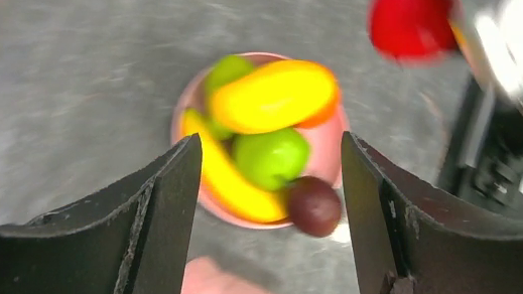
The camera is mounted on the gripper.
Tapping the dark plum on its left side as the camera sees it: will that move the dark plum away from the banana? yes
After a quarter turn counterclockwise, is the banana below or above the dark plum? below
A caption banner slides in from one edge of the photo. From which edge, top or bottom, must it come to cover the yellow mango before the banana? top
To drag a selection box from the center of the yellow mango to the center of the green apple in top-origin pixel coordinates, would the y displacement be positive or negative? positive
